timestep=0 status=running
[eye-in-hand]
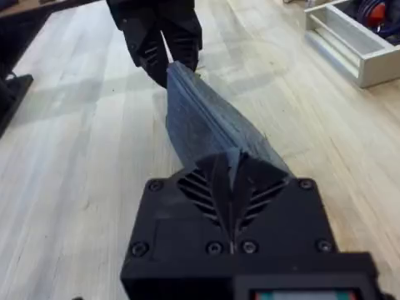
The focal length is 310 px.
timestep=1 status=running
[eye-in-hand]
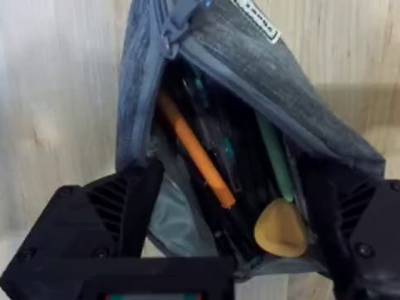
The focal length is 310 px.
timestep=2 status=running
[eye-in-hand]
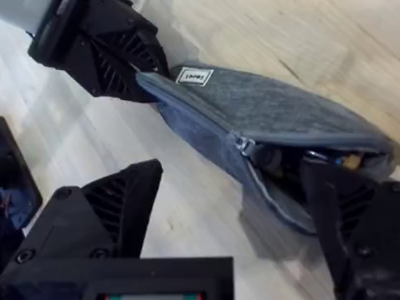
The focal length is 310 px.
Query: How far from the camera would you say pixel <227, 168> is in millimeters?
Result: Around 257 millimeters.
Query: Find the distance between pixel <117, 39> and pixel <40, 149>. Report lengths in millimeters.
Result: Around 288 millimeters.
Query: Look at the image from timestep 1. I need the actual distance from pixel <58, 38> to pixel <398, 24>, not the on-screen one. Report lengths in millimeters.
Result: Around 244 millimeters.
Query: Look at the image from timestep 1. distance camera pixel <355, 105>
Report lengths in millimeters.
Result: Around 208 millimeters.
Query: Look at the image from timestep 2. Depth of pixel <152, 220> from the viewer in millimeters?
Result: Around 367 millimeters.
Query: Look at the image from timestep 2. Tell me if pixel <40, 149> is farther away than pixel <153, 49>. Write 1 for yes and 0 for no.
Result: 1
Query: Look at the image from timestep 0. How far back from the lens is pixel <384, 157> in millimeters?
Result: Around 285 millimeters.
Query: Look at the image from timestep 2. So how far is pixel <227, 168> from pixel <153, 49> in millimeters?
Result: Around 134 millimeters.
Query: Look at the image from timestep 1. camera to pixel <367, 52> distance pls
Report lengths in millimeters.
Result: Around 199 millimeters.
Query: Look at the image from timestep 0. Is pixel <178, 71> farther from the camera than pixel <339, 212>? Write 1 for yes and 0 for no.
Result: 1
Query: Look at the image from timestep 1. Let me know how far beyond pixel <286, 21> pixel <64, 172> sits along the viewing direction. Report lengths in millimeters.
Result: Around 64 millimeters.
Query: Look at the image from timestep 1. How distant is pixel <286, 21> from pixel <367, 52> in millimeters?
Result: Around 60 millimeters.
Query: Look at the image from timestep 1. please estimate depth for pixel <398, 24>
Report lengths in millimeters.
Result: Around 191 millimeters.
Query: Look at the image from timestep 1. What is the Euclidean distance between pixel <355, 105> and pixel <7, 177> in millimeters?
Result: Around 291 millimeters.
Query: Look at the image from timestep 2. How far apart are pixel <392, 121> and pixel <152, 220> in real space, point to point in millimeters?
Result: Around 272 millimeters.
